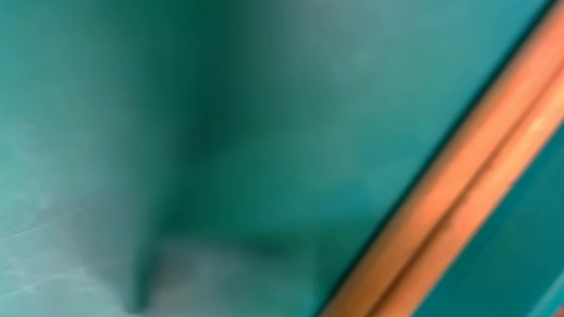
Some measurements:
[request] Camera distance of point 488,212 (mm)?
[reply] approx. 105 millimetres
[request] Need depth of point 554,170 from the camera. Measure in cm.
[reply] approx. 10.1 centimetres
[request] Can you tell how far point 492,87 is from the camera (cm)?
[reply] approx. 10.0 centimetres
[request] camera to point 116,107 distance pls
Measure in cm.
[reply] approx. 8.9 centimetres
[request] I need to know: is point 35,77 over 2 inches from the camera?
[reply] yes
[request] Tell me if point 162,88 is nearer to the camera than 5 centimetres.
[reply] no
